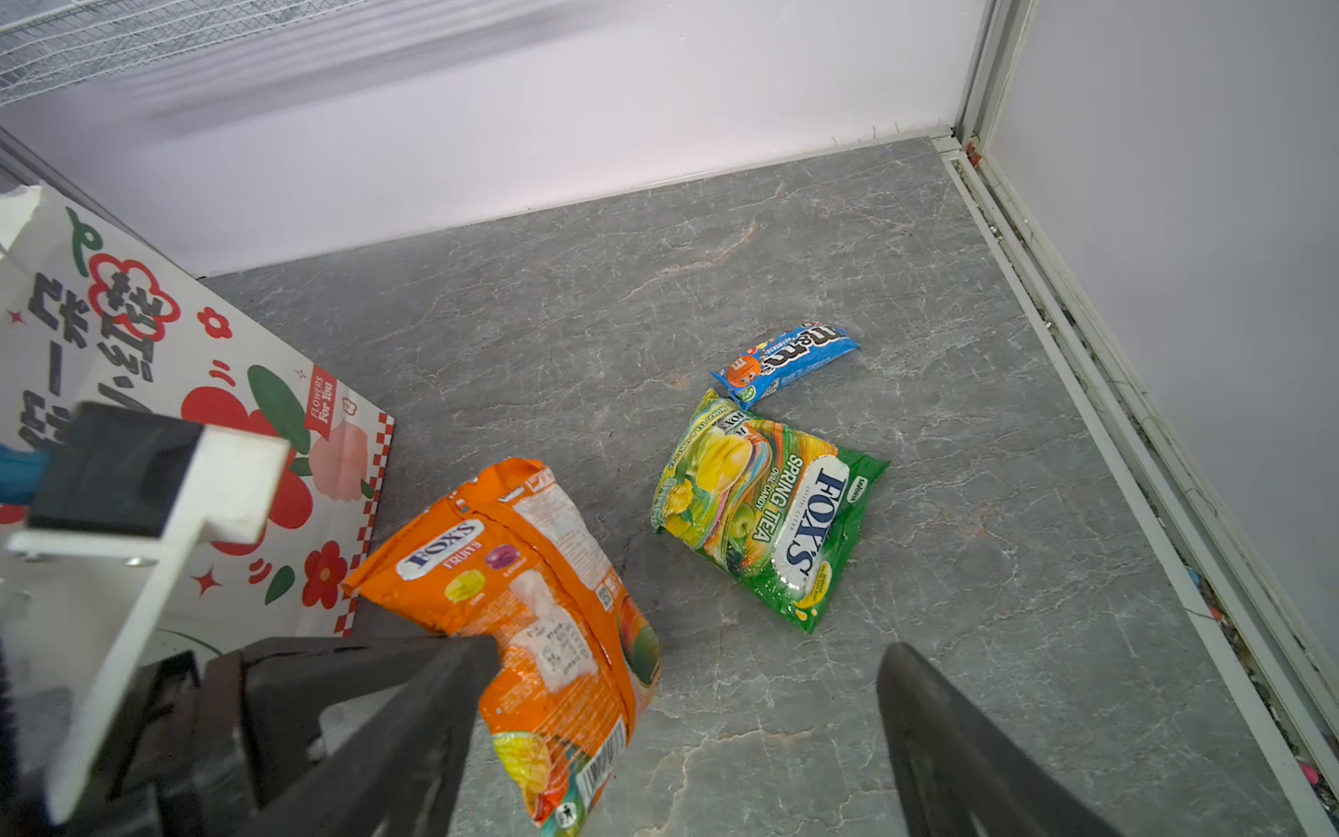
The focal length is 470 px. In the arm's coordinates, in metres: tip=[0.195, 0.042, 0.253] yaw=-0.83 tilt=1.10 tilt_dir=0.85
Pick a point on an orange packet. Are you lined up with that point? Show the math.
Orange packet: at (499, 568)
Spot straight below the gripper: (753, 731)
Gap right in the picture ≈ -0.099 m
Gap up in the picture ≈ 0.054 m
Picture right, in the arm's axes = (cos(yaw), sin(yaw)) = (cos(-0.83), sin(-0.83)) = (0.675, -0.738)
Picture up, in the arm's axes = (-sin(yaw), cos(yaw)) = (0.738, 0.675)
Move = gap right * picture right + gap up * picture up = -0.099 * (0.675, -0.738) + 0.054 * (0.738, 0.675) = (-0.027, 0.110) m
New position = tip + move = (0.195, 0.042) + (-0.027, 0.110) = (0.168, 0.152) m
Distance to move = sqrt((-0.027)^2 + 0.110^2) = 0.113 m
Lined up (within 0.02 m)? 0.113 >= 0.02, so no
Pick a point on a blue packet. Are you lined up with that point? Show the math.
Blue packet: at (783, 358)
Spot straight below the gripper: (753, 731)
Gap right in the picture ≈ 0.052 m
Gap up in the picture ≈ 0.241 m
Picture right, in the arm's axes = (cos(yaw), sin(yaw)) = (cos(-0.83), sin(-0.83)) = (0.675, -0.738)
Picture up, in the arm's axes = (-sin(yaw), cos(yaw)) = (0.738, 0.675)
Move = gap right * picture right + gap up * picture up = 0.052 * (0.675, -0.738) + 0.241 * (0.738, 0.675) = (0.213, 0.124) m
New position = tip + move = (0.195, 0.042) + (0.213, 0.124) = (0.408, 0.166) m
Distance to move = sqrt(0.213^2 + 0.124^2) = 0.246 m
Lined up (within 0.02 m)? 0.246 >= 0.02, so no
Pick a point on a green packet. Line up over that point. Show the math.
Green packet: at (760, 492)
Spot straight below the gripper: (753, 731)
Gap right in the picture ≈ 0.021 m
Gap up in the picture ≈ 0.131 m
Picture right, in the arm's axes = (cos(yaw), sin(yaw)) = (cos(-0.83), sin(-0.83)) = (0.675, -0.738)
Picture up, in the arm's axes = (-sin(yaw), cos(yaw)) = (0.738, 0.675)
Move = gap right * picture right + gap up * picture up = 0.021 * (0.675, -0.738) + 0.131 * (0.738, 0.675) = (0.111, 0.073) m
New position = tip + move = (0.195, 0.042) + (0.111, 0.073) = (0.306, 0.115) m
Distance to move = sqrt(0.111^2 + 0.073^2) = 0.133 m
Already lined up (within 0.02 m)? 0.133 >= 0.02, so no
